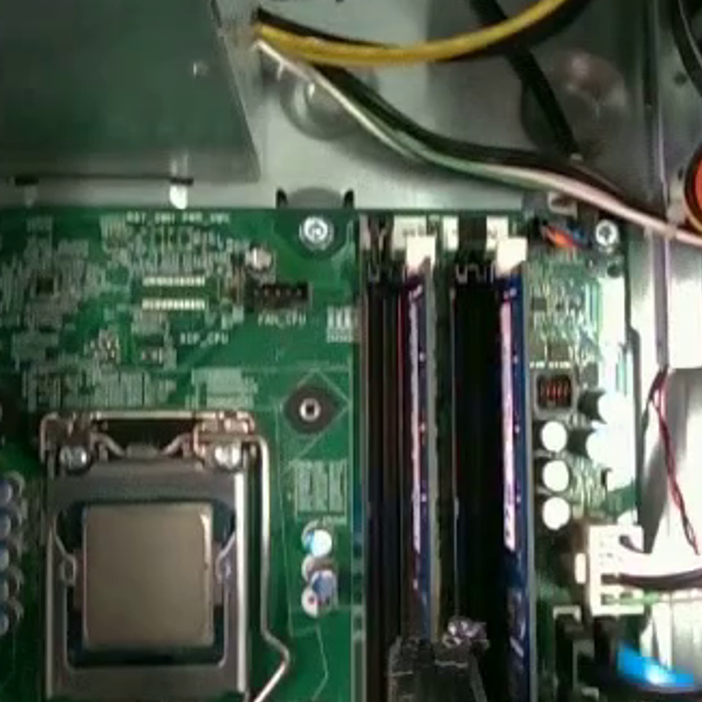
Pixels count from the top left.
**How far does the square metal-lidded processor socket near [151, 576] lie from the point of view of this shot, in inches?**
The depth is 7.8 inches.

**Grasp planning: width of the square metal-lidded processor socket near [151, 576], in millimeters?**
That'd be about 31 millimeters.

